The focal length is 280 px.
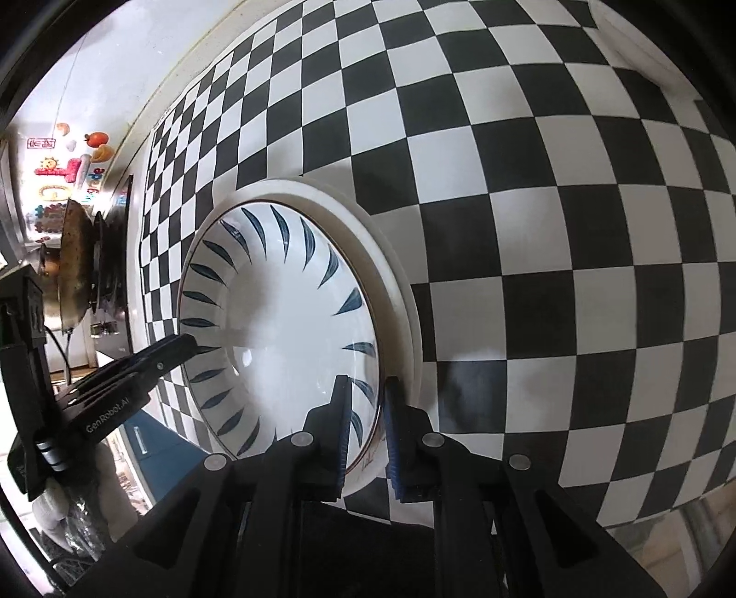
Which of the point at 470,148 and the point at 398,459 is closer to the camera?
the point at 398,459

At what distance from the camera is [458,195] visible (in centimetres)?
13.5

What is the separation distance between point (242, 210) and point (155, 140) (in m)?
0.417

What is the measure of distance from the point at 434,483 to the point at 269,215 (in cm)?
15.0

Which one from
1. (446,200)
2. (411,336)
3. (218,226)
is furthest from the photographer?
(218,226)

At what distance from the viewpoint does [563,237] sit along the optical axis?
4.45 inches

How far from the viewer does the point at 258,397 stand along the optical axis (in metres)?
0.191

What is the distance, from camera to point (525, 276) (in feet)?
0.410

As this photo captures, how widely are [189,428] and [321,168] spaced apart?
0.365m

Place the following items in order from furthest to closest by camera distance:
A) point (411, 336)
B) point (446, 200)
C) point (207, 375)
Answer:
point (207, 375) → point (446, 200) → point (411, 336)

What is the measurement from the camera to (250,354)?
0.627 feet

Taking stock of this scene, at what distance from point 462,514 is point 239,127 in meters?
0.310

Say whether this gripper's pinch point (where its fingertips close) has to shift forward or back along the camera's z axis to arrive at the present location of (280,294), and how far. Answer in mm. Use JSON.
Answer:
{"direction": "forward", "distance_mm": 39}

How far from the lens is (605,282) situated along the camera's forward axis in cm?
10.5

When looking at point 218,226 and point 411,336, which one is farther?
point 218,226

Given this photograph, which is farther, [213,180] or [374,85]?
[213,180]

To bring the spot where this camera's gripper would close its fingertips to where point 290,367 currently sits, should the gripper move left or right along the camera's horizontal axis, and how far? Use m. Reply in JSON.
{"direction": "left", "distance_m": 0.050}

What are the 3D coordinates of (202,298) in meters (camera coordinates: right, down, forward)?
(-0.127, -0.010, 0.193)

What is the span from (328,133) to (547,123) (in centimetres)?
14.1

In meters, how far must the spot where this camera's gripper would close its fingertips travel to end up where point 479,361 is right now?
0.060

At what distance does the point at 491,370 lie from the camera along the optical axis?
0.137 metres

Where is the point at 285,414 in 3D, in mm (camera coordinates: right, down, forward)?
(-55, 69, 178)

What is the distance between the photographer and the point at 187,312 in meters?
0.192

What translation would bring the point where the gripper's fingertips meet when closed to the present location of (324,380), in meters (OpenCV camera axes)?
(-0.025, 0.003, 0.030)

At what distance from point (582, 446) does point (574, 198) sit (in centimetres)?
13.7

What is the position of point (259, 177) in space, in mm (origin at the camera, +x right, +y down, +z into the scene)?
(-87, -109, 200)

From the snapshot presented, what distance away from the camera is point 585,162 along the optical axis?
0.099m
